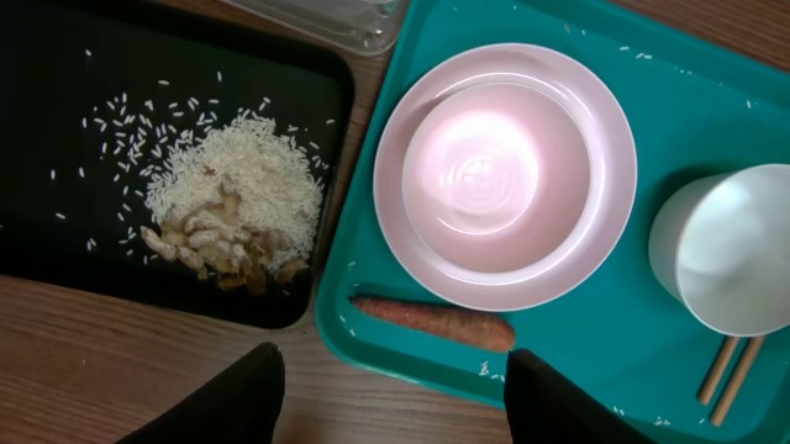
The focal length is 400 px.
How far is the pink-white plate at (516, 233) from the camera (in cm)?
28.5
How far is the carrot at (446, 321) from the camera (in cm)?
29.7
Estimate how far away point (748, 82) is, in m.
0.29
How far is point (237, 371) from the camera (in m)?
0.08
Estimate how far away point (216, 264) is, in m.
0.29
